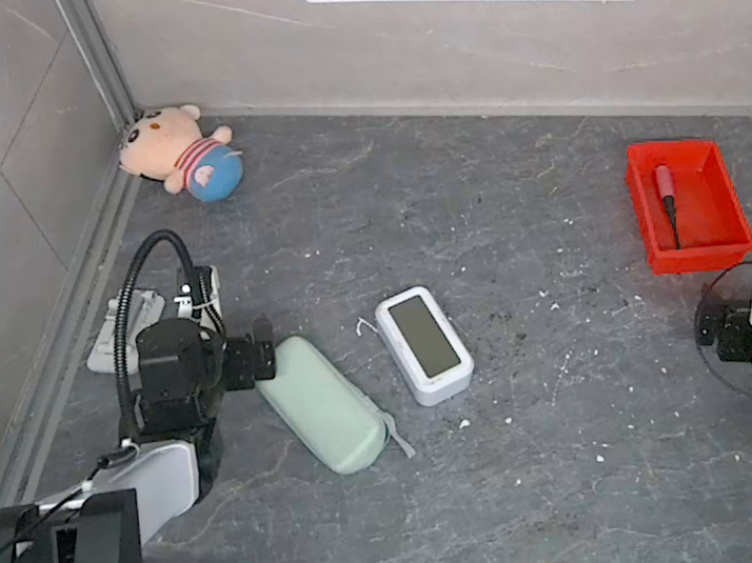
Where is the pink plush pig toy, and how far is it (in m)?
(172, 146), 1.090 m
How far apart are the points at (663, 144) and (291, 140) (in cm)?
57.6
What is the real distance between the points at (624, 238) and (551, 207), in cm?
11.2
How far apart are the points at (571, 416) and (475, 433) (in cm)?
11.7
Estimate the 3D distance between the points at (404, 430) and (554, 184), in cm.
42.7
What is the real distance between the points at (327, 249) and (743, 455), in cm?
58.7
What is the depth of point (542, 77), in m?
1.229
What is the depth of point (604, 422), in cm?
91.0
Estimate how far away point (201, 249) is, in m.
1.069
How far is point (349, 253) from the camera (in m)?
1.068
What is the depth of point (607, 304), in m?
1.015
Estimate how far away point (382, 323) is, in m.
0.949
